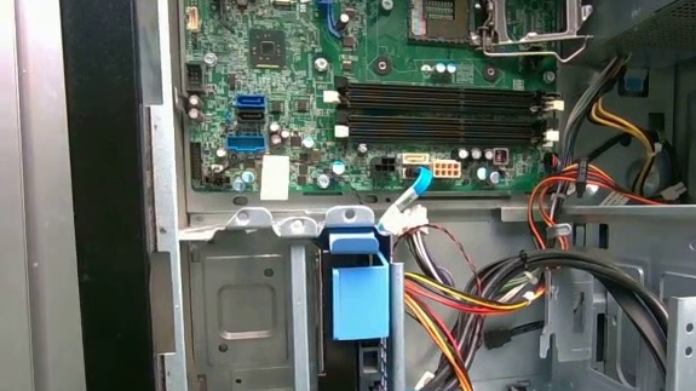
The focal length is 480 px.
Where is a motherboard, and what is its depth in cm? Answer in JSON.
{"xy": [337, 76], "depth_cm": 28.1}
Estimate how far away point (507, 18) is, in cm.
31.6
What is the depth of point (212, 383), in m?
0.310
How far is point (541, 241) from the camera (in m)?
0.323
